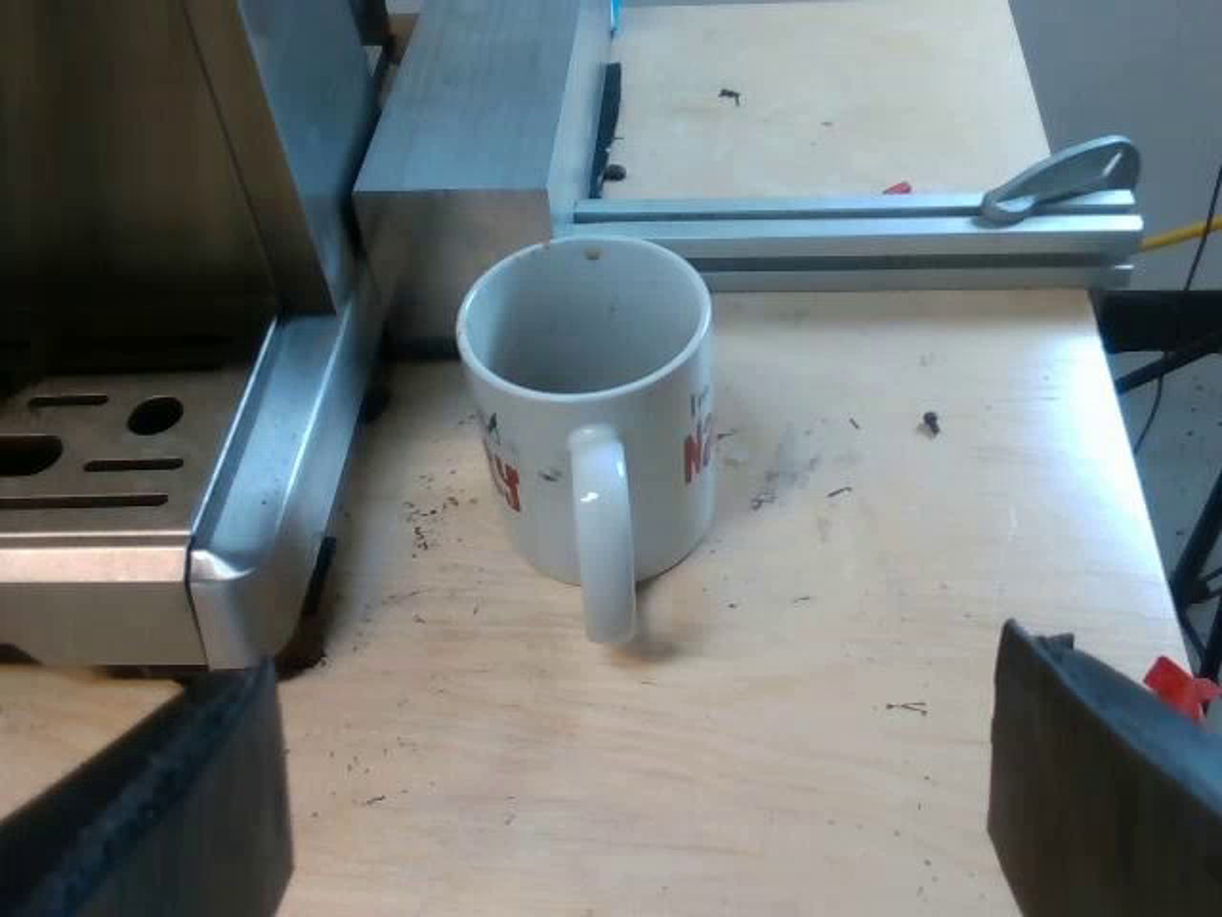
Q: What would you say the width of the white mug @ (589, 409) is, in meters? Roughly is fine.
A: 0.08
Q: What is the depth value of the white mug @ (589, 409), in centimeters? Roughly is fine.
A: 35
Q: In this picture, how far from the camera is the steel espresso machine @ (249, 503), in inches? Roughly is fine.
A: 15
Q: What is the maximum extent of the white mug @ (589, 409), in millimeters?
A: 139
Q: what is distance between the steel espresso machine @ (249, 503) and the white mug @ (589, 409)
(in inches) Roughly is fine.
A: 5
